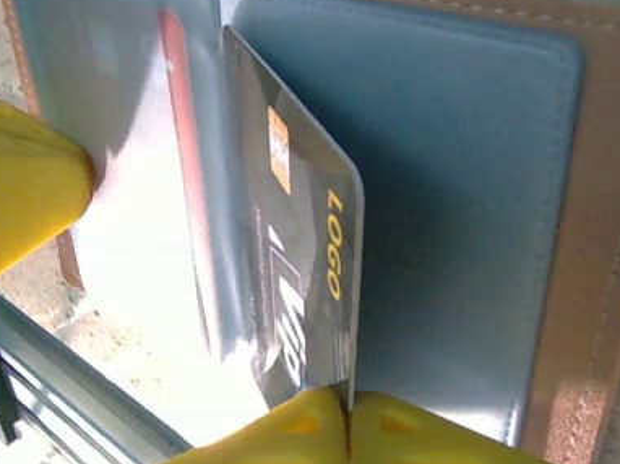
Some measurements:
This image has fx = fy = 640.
> Estimate the camera's range to point (495, 310). Use cm. Return JSON.
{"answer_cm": 9.6}
> how much behind point (380, 80) is point (268, 348)
Use cm. Return JSON.
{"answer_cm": 4.4}
> distance from camera to point (307, 80) in cm? Return JSON.
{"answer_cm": 10.1}
> Which one is less deep in the scene, point (190, 172) or point (461, 370)? Return JSON.
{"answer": "point (461, 370)"}
> How far does point (565, 393) lie from the point of view of this shot in cm? Return JSON.
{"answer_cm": 9.6}
> I need the actual distance from point (190, 172) to point (268, 348), not the on-screen one. Use cm. Return JSON.
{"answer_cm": 4.0}
